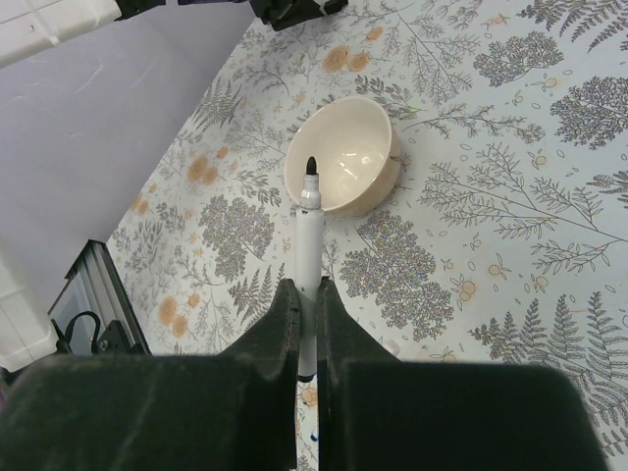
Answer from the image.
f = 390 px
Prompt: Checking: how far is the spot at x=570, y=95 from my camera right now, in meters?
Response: 0.310m

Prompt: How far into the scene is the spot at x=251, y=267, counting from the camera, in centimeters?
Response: 46.2cm

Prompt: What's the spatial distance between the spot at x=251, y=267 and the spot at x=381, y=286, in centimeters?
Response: 17.3cm

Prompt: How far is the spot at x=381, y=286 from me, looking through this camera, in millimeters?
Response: 356mm

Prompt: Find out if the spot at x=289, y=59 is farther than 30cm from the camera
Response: yes

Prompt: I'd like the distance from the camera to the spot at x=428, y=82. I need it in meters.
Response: 0.395m

